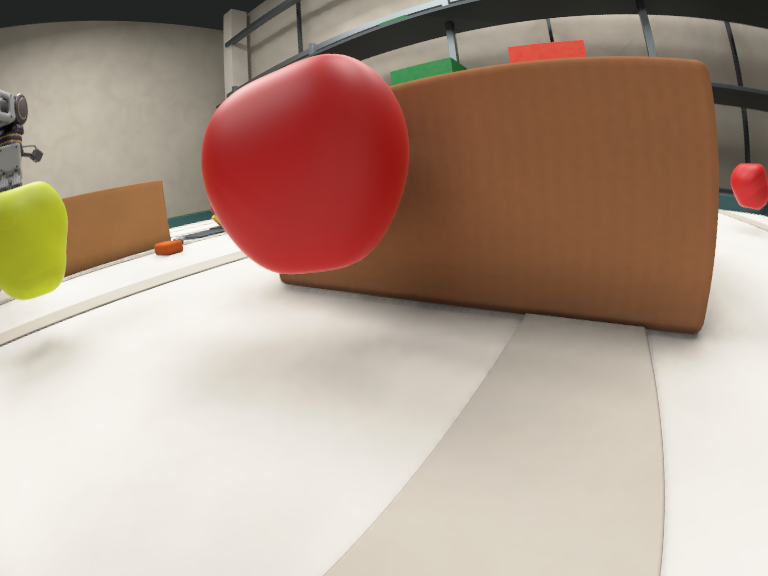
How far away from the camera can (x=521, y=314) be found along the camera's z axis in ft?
0.707

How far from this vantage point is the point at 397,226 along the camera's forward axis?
243 millimetres

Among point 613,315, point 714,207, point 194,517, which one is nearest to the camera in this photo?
point 194,517

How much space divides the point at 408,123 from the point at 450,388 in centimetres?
16.8

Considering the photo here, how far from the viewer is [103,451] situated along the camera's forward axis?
0.347ft

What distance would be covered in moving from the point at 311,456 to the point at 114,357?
0.192m

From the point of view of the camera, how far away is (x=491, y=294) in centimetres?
21.7

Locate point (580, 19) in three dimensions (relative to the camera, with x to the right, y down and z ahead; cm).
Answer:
(175.5, -239.7, 209.4)

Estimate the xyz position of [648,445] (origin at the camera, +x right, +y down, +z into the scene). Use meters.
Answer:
(0.090, 0.054, 0.086)

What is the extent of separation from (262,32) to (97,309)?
5734mm

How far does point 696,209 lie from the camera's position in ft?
0.424

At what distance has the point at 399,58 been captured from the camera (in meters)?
3.211

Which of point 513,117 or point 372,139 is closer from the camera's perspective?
point 372,139

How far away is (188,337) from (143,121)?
5.612 m

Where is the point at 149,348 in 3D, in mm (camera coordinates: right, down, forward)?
(-171, 44, 212)

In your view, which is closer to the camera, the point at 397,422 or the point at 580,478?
the point at 580,478

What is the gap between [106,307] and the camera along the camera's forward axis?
0.332 meters

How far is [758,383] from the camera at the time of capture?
9.2cm

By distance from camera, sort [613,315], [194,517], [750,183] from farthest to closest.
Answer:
[750,183], [613,315], [194,517]

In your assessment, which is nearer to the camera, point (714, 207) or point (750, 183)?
point (714, 207)

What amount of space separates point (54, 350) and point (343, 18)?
464.5cm

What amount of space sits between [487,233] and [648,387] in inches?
5.10

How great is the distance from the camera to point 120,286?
0.444 m
